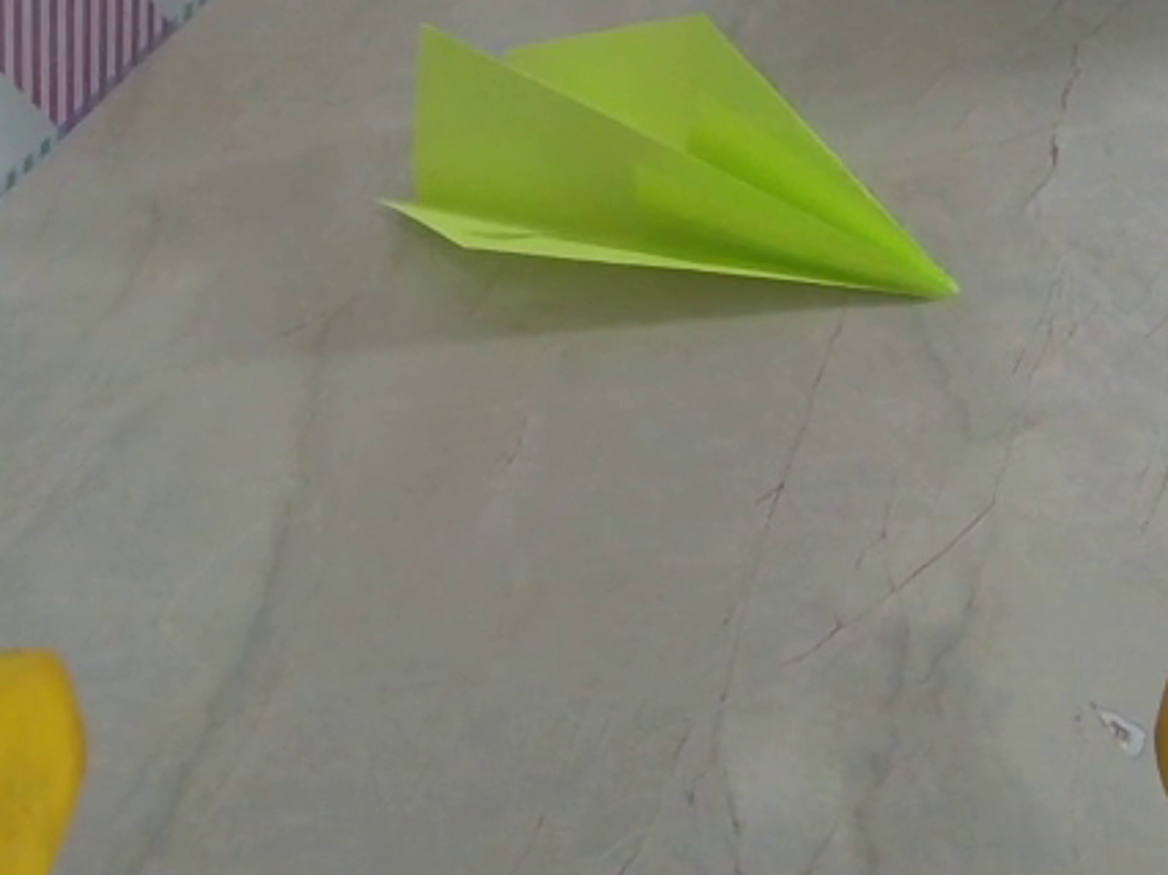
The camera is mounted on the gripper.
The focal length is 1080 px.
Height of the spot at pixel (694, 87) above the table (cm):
2
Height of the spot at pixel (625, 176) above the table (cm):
3
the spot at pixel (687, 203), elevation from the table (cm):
2
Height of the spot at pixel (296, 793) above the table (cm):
0
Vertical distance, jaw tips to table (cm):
15
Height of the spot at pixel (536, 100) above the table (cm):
4
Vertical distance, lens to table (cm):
23
